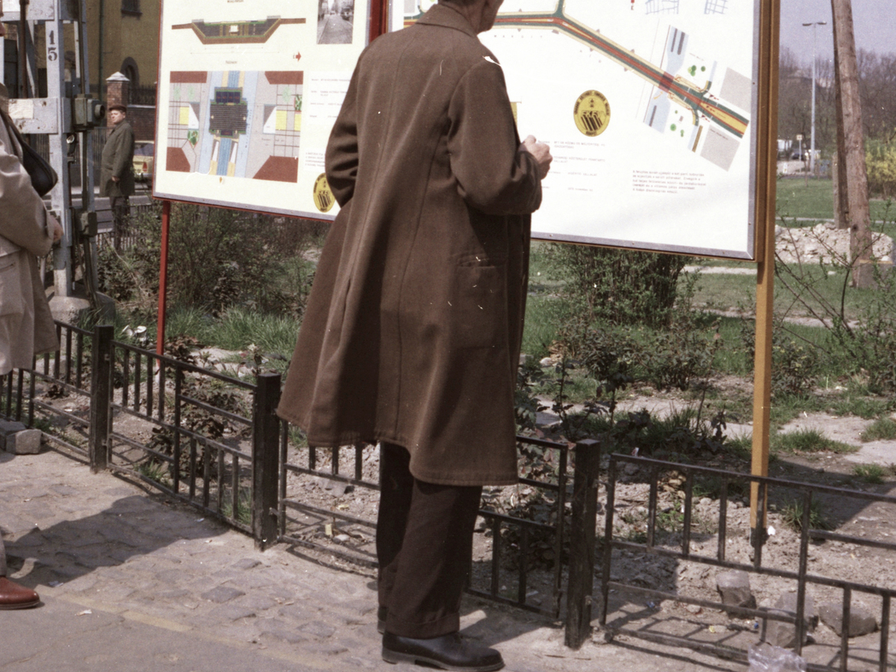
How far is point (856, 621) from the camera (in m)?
4.211
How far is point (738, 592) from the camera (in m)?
4.270
